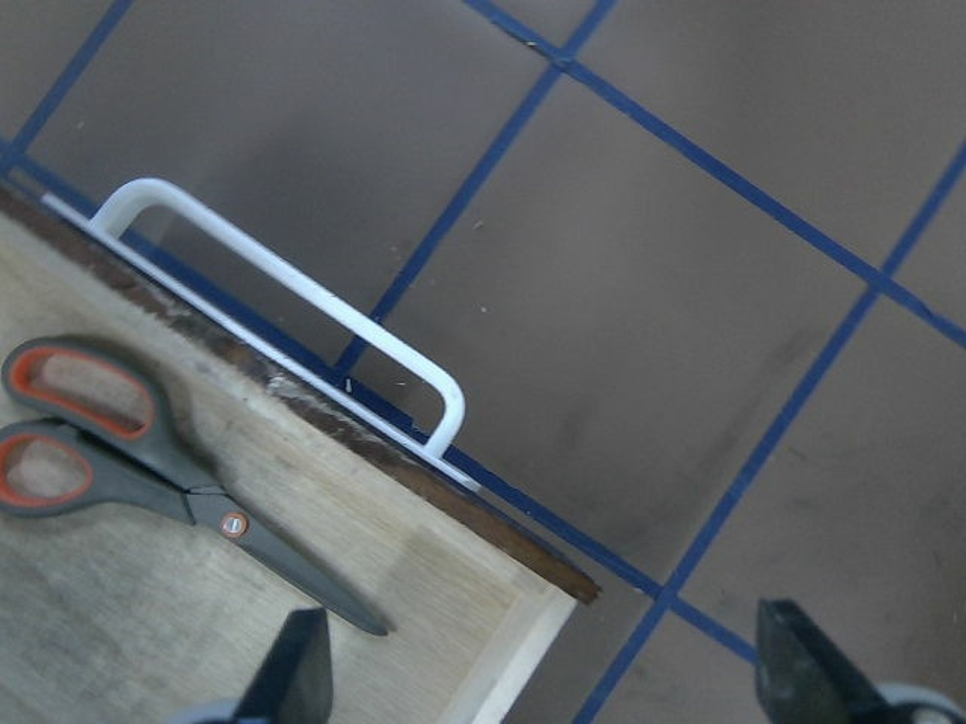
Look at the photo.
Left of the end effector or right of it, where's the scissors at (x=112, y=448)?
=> left
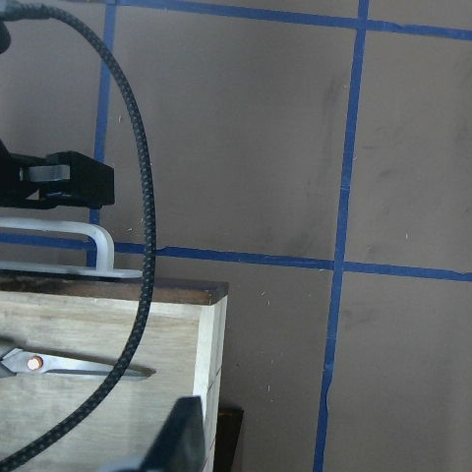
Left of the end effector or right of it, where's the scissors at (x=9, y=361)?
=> left
